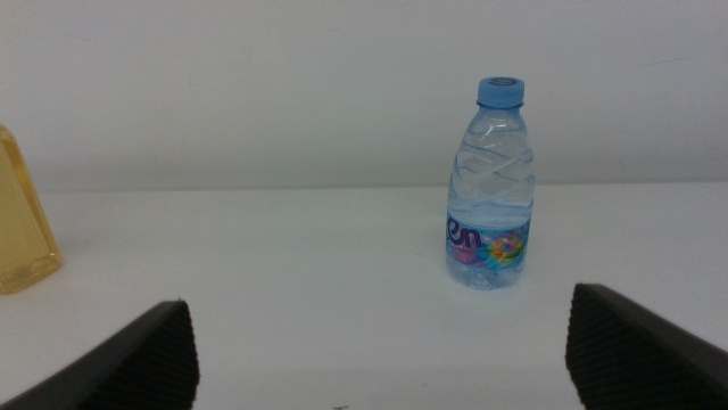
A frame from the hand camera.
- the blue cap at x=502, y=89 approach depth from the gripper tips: 262 millimetres
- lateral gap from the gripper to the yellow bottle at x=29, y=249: 299 millimetres to the left
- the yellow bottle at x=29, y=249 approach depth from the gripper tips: 307 millimetres
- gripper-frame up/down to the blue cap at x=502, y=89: 26 millimetres up
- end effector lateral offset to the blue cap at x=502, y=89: 89 millimetres to the right
